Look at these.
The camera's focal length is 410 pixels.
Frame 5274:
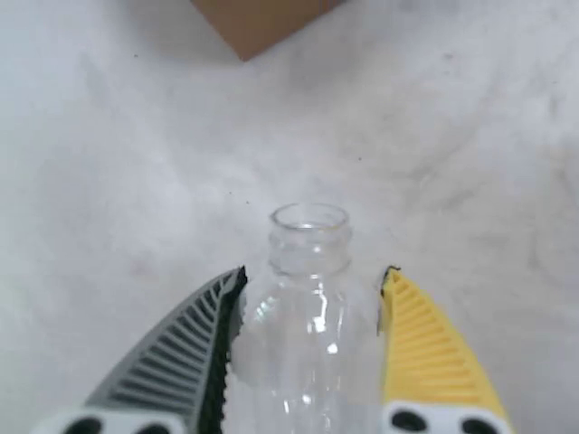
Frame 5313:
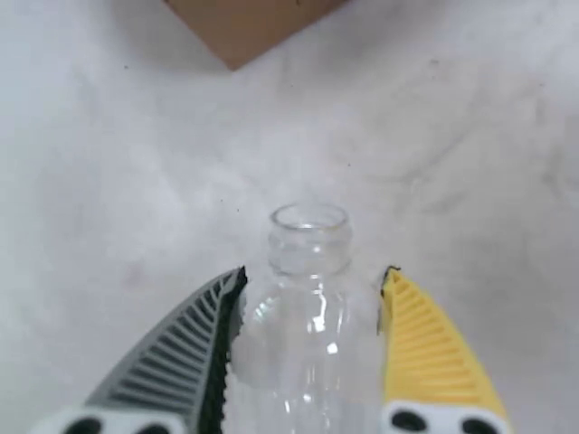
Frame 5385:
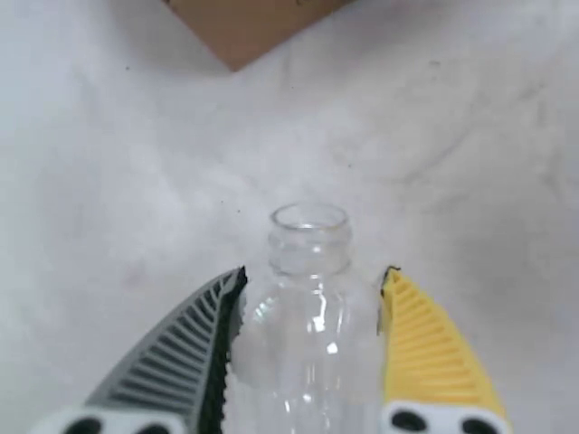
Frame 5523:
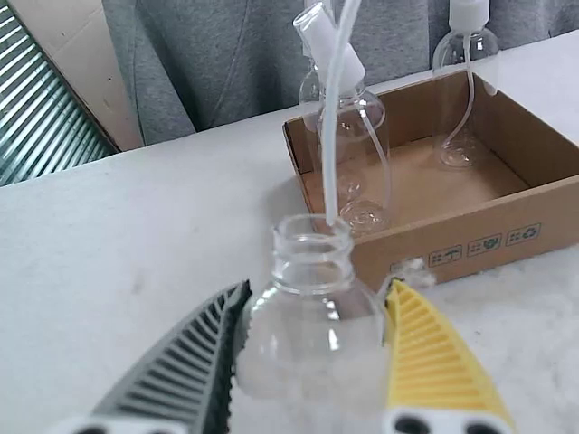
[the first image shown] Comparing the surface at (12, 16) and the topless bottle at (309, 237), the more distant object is the surface at (12, 16).
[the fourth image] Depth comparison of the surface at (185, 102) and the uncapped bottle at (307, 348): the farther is the surface at (185, 102).
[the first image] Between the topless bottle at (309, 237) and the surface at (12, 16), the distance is 17.1 cm.
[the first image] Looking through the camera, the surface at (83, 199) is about 17.4 cm away.
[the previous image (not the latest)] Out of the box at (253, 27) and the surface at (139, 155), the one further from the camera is the surface at (139, 155).
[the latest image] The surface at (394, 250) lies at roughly 22.2 cm from the camera.
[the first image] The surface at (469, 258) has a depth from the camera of 14.6 cm.
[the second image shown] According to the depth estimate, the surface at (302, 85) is 16.0 cm from the camera.
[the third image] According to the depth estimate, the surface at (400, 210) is 15.1 cm from the camera.
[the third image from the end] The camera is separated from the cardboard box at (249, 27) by 14.4 cm.
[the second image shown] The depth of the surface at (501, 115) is 14.6 cm.
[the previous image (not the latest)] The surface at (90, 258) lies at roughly 17.3 cm from the camera.
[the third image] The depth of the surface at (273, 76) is 16.2 cm.
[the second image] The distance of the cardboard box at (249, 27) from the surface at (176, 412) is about 12.3 cm.
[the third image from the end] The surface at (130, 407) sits 7.7 cm from the camera.
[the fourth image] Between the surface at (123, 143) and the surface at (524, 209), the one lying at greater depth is the surface at (123, 143).
